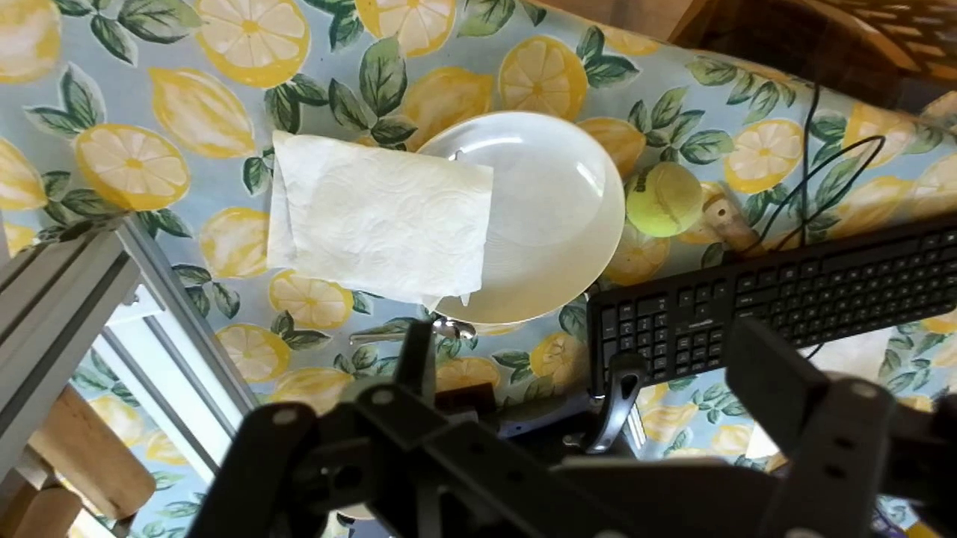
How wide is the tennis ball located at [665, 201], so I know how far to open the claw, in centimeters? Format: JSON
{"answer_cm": 6.5}
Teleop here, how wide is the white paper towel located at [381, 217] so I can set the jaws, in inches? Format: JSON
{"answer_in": 7.5}
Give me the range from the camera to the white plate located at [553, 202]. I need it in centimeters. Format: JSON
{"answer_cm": 50.8}
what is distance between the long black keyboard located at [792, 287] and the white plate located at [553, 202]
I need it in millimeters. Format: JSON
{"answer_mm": 291}
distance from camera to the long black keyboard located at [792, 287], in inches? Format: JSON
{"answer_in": 23.2}
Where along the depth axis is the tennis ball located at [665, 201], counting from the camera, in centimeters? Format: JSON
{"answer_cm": 46.8}
